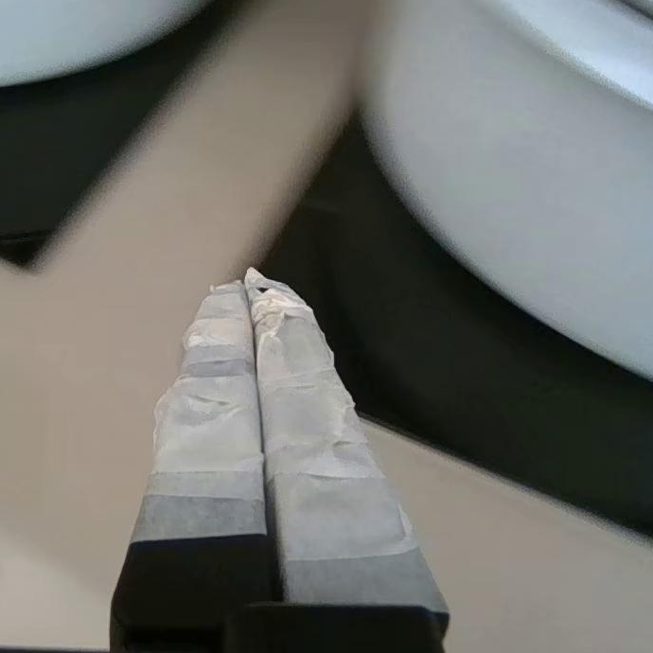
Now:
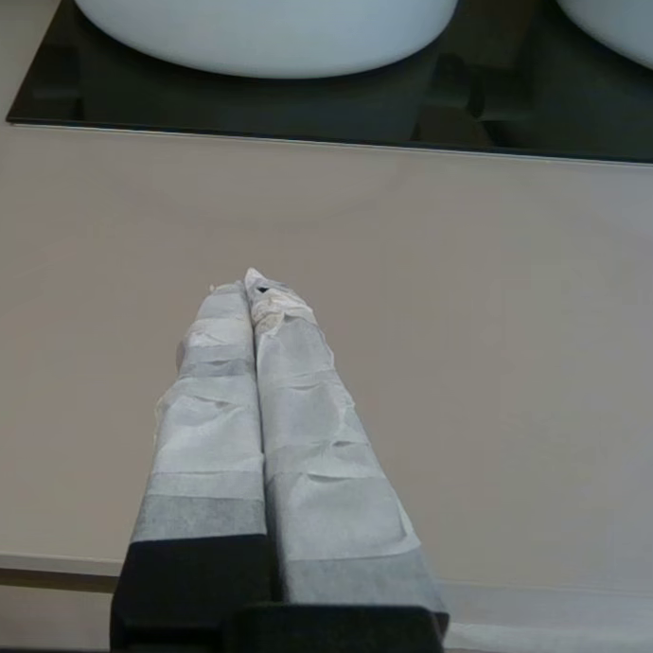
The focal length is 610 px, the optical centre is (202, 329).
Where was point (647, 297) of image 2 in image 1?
out of view
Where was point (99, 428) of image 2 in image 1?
out of view
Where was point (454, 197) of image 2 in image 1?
out of view
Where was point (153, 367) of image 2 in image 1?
out of view
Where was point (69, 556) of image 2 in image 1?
out of view
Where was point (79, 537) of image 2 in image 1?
out of view
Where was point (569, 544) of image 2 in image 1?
out of view
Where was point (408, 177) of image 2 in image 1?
out of view
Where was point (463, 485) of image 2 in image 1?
out of view
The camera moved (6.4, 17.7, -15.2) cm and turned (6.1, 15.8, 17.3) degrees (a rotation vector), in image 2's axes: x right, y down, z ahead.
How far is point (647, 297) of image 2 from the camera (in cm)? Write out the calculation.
Match in image 1: out of view, so can't triangulate
Estimated depth ≈ 30.5 cm
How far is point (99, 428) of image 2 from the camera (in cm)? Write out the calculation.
Match in image 1: out of view, so can't triangulate
Estimated depth ≈ 25.5 cm
